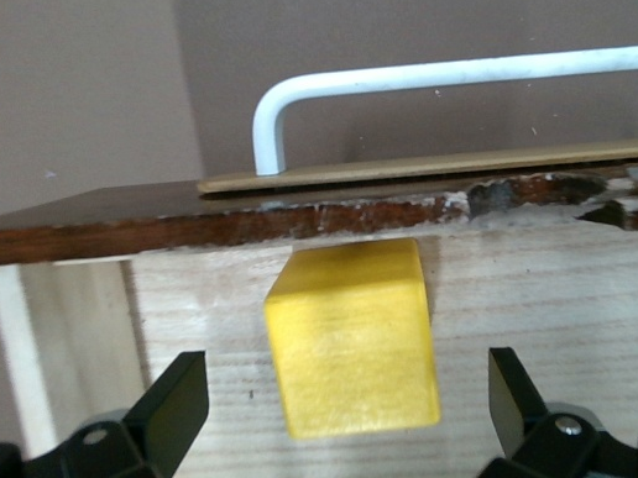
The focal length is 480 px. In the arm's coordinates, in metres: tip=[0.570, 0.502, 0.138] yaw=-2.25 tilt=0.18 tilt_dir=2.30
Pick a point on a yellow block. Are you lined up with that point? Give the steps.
Yellow block: pixel (350, 336)
Going straight down, the gripper lands at: (348, 357)
Error right in the picture ~ 0.003 m
Error up in the picture ~ 0.024 m
Picture right, in the arm's axes = (cos(yaw), sin(yaw)) = (cos(-2.25), sin(-2.25)) = (-0.628, -0.778)
Picture up, in the arm's axes = (-sin(yaw), cos(yaw)) = (0.778, -0.628)
Move = error right * picture right + error up * picture up = 0.003 * (-0.628, -0.778) + 0.024 * (0.778, -0.628) = (0.017, -0.017) m
Goal = tip + move = (0.570, 0.502) + (0.017, -0.017) = (0.587, 0.485) m
Distance to move = sqrt(0.017**2 + (-0.017)**2) = 0.024 m
Lined up (within 0.02 m)? 0.024 >= 0.02, so no
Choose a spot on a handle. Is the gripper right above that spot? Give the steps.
Handle: pixel (513, 68)
Going straight down, the gripper lands at: (348, 357)
Error right in the picture ~ 0.051 m
Error up in the picture ~ 0.095 m
Picture right, in the arm's axes = (cos(yaw), sin(yaw)) = (cos(-2.25), sin(-2.25)) = (-0.628, -0.778)
Picture up, in the arm's axes = (-sin(yaw), cos(yaw)) = (0.778, -0.628)
Move = error right * picture right + error up * picture up = 0.051 * (-0.628, -0.778) + 0.095 * (0.778, -0.628) = (0.042, -0.099) m
Goal = tip + move = (0.570, 0.502) + (0.042, -0.099) = (0.612, 0.403) m
Distance to move = sqrt(0.042**2 + (-0.099)**2) = 0.108 m
Lined up (within 0.02 m)? 0.108 >= 0.02, so no
